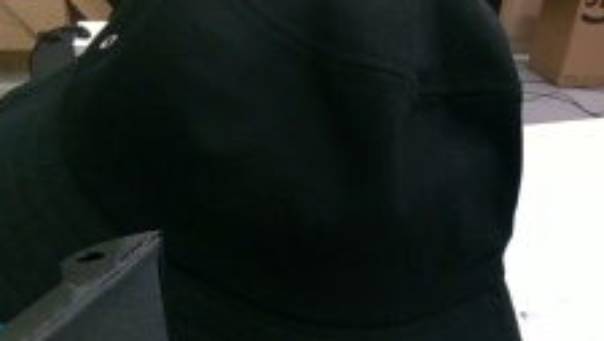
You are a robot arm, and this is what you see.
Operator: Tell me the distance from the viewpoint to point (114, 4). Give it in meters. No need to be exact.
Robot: about 2.80 meters
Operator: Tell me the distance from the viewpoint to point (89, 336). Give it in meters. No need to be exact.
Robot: about 0.07 meters
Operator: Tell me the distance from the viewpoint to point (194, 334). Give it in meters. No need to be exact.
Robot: about 0.22 meters
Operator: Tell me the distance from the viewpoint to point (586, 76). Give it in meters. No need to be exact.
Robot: about 2.62 meters
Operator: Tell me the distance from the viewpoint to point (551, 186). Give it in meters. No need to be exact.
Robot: about 0.55 meters
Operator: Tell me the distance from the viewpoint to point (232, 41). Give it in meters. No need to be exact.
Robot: about 0.21 meters
